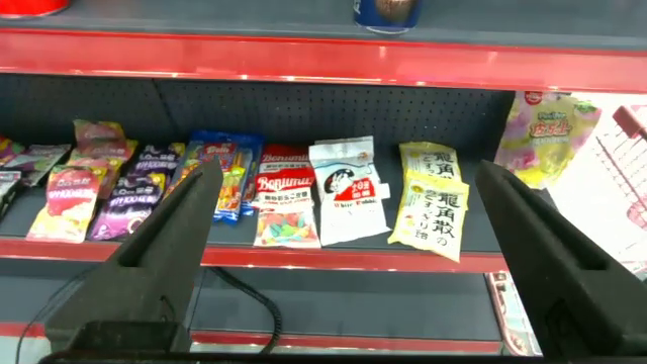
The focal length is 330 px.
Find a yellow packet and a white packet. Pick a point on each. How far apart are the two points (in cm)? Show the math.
Yellow packet: at (428, 231), depth ≈ 64.5 cm
White packet: at (351, 190), depth ≈ 68.1 cm
Difference in the image plane ≈ 16.4 cm
Depth difference = 68.1 − 64.5 = 3.6 cm
Straight-line distance = √(difference in the image plane² + depth difference²) = √(16.4² + 3.6²) = 16.8 cm
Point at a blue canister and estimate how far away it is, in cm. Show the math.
Pixel: (387, 16)
Edges: (355, 17), (419, 17)
Span in pixels = 419 − 355 = 64 px
Physical span ≈ 6.0 cm
Distance = focal length × physical span / span in pixels = 330 × 6.0 / 64 = 30.9 cm
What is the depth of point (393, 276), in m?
1.03
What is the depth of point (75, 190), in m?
0.68
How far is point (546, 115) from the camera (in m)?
0.68
